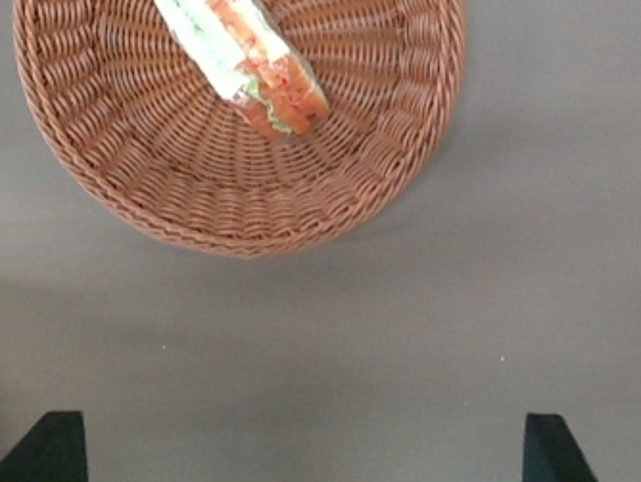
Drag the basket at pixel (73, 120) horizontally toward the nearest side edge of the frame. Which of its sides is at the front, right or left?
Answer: left
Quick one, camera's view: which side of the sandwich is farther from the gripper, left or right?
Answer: left
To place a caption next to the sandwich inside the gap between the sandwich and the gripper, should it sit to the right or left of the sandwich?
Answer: right
